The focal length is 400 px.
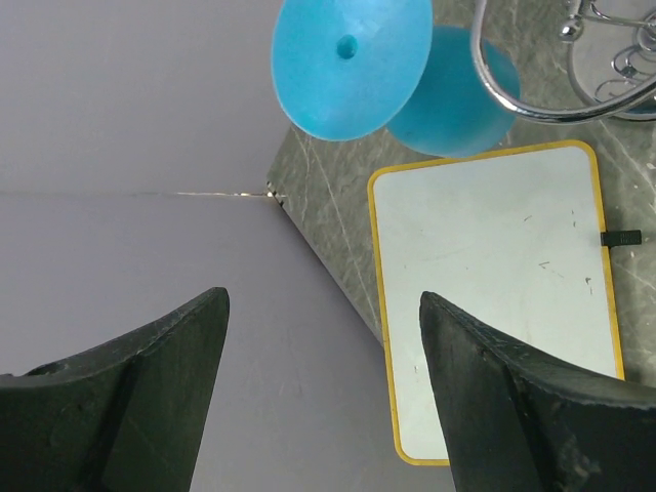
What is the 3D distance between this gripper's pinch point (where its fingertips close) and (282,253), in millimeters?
541

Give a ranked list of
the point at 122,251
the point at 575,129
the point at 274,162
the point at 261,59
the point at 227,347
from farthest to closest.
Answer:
the point at 274,162, the point at 261,59, the point at 122,251, the point at 227,347, the point at 575,129

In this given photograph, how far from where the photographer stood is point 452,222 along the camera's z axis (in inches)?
15.36

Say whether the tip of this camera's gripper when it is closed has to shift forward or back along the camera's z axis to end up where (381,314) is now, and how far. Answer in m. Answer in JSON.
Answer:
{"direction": "forward", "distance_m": 0.255}

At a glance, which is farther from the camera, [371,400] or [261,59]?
[261,59]

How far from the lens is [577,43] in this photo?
37.4 cm

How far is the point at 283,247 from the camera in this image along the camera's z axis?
701mm

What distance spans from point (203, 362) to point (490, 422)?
81mm

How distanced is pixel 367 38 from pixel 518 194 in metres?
0.284

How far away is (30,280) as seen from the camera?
43.9 centimetres

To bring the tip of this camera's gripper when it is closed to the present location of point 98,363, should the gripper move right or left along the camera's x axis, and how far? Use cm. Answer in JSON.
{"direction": "left", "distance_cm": 4.8}

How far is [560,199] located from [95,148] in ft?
1.859

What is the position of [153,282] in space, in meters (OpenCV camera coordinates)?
(-0.224, 0.043, 0.515)

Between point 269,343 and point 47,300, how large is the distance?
257mm

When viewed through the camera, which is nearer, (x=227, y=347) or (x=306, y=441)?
(x=306, y=441)

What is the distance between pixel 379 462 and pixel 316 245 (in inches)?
13.43

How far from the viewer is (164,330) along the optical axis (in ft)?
0.333

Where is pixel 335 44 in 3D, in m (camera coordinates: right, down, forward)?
(0.003, -0.081, 0.158)

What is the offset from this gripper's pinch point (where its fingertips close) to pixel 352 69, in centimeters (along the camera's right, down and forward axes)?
(0.8, -8.8, 0.5)

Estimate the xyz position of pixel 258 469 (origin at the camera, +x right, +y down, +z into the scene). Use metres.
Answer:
(-0.069, 0.225, 0.405)

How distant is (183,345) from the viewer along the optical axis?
106 mm

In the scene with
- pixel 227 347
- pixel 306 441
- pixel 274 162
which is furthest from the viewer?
pixel 274 162

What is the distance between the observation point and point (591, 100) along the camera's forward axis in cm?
36.6

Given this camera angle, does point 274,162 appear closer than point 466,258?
No

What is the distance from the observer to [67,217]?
527 mm

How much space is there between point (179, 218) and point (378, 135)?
1.085ft

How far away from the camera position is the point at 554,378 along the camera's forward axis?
0.073m
